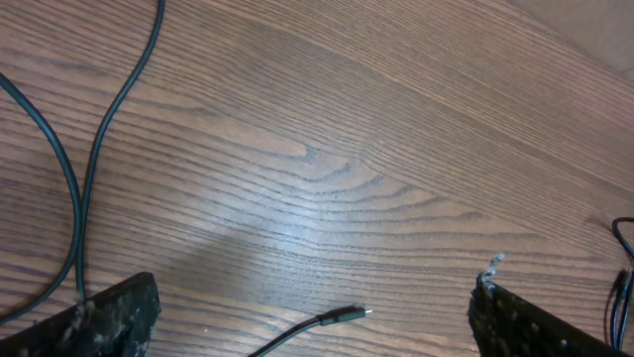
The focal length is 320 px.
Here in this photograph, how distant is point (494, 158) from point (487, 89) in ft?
0.243

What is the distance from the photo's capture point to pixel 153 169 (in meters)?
0.215

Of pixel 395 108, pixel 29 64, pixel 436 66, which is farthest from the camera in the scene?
pixel 436 66

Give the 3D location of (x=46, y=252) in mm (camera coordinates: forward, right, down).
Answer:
(188, -161, 43)

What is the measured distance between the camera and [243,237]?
0.230 metres

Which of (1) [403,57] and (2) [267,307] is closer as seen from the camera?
(2) [267,307]

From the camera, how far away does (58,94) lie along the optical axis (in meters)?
0.202

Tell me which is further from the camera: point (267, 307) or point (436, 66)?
point (436, 66)

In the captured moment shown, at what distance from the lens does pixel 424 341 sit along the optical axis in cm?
27.1

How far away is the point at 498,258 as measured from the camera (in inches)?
12.31

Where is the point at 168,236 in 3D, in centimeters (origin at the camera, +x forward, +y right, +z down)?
(21.3, -9.9, 3.8)

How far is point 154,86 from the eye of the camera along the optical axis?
8.78 inches

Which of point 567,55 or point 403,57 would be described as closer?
point 403,57

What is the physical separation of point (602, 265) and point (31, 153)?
1.780ft

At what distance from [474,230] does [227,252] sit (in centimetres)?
22.8

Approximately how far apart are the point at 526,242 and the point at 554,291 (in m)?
0.061

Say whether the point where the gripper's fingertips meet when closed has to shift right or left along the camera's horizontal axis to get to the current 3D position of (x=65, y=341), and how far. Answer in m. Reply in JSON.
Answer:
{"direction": "left", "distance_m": 0.048}

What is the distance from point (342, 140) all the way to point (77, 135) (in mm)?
185

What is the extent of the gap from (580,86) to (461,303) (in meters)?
0.322

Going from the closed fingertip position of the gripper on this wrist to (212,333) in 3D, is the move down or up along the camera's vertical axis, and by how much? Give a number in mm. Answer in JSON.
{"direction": "down", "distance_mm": 69}

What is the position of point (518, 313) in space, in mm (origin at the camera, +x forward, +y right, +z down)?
(74, 46, 31)

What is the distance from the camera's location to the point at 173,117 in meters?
0.225

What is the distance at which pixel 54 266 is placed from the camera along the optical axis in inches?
7.42

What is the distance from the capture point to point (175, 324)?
0.207 metres

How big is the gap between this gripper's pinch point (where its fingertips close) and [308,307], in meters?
0.157

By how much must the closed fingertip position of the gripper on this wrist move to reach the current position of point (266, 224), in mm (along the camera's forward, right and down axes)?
(142, -37, -1)

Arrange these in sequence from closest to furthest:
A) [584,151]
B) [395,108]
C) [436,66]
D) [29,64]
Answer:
[29,64] < [395,108] < [436,66] < [584,151]
